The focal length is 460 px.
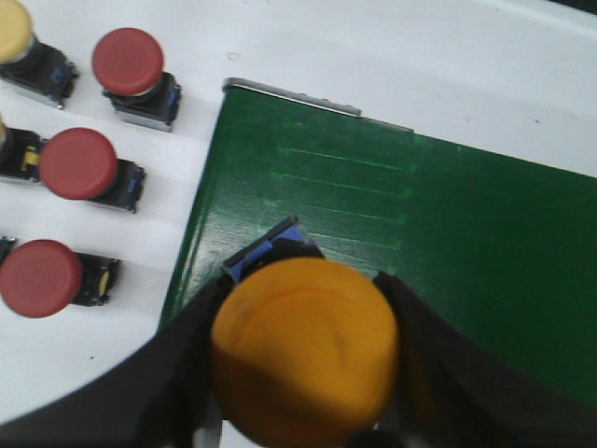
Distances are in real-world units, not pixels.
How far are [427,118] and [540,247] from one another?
12.6 centimetres

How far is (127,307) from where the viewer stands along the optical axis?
0.299 metres

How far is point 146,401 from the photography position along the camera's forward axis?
0.065 m

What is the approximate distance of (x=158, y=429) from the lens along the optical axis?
65mm

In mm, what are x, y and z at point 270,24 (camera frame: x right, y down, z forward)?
(-21, -132, 341)

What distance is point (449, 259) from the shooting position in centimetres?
25.6

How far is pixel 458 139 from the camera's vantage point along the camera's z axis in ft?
1.122

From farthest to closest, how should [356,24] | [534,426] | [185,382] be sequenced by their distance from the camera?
[356,24], [185,382], [534,426]

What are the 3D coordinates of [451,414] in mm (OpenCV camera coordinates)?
(24, 34, 74)

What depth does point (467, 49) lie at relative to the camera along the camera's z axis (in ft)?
1.164

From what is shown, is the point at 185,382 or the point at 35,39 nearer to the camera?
the point at 185,382

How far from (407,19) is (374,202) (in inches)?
6.93

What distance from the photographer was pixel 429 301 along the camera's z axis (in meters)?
0.251

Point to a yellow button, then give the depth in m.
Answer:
[305, 348], 0.090 m

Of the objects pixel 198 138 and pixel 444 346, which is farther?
pixel 198 138

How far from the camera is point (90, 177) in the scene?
0.772ft

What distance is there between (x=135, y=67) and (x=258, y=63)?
11.0 cm

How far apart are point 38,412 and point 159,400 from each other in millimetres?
16
